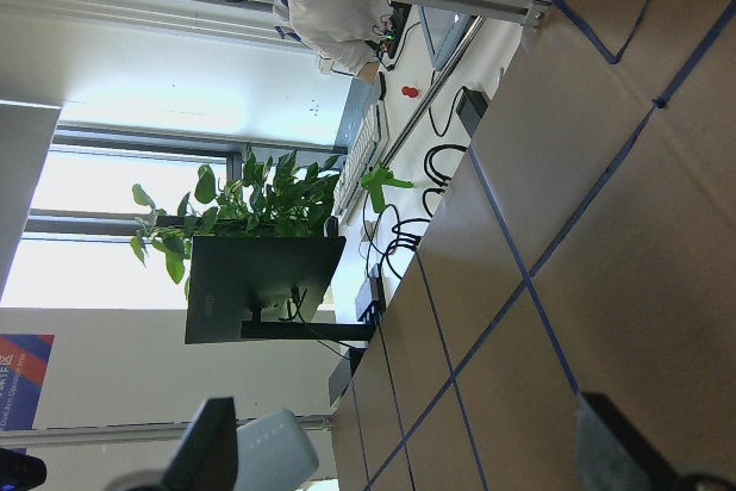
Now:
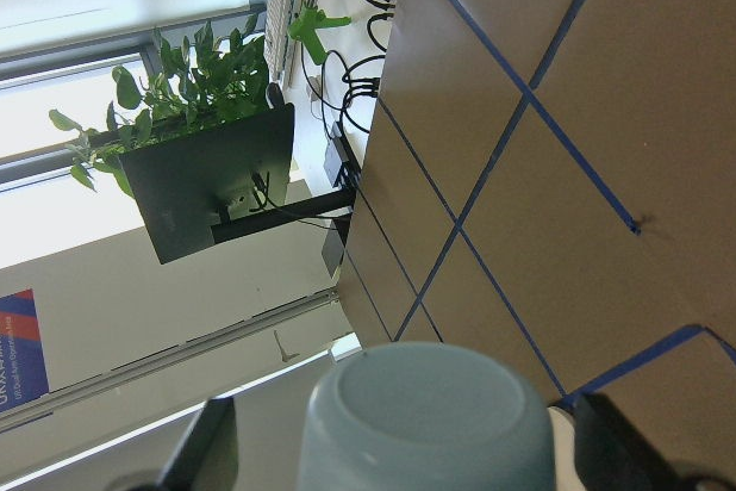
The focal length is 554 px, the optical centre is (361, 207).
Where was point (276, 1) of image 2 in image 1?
[358, 153]
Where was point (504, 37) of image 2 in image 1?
[518, 232]
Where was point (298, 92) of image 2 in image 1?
[352, 230]
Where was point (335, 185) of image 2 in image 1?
[360, 319]
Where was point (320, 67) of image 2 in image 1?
[378, 215]
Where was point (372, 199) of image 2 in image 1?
[387, 337]
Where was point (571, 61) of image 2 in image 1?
[560, 262]
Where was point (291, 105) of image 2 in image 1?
[343, 238]
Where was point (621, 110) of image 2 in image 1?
[587, 308]
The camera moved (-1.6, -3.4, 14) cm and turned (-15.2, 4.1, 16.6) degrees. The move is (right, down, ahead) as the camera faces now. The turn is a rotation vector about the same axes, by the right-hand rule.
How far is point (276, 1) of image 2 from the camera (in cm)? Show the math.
In image 1: (358, 153)
Lens distortion: small
With the camera's turn undone = (358, 153) rotated by (15.2, -4.1, -16.6) degrees = (279, 8)
Disparity in y = 8 - 1 = 7 px, too small to triangulate
Estimated depth: about 128.2 cm
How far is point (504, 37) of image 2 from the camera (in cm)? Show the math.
In image 1: (518, 232)
Lens distortion: small
With the camera's turn undone = (518, 232) rotated by (15.2, -4.1, -16.6) degrees = (460, 44)
Disparity in x = 460 - 504 = -44 px
Pixels from centre = 460 - 361 = 99 px
Depth = (focal length * move right - pixels from centre * move ahead) / disparity = (554 * (-1.6) - 99 * 14) / (-44) = (-886.4 - 1386) / (-44) = -2272.4 / (-44) = 51.6 cm
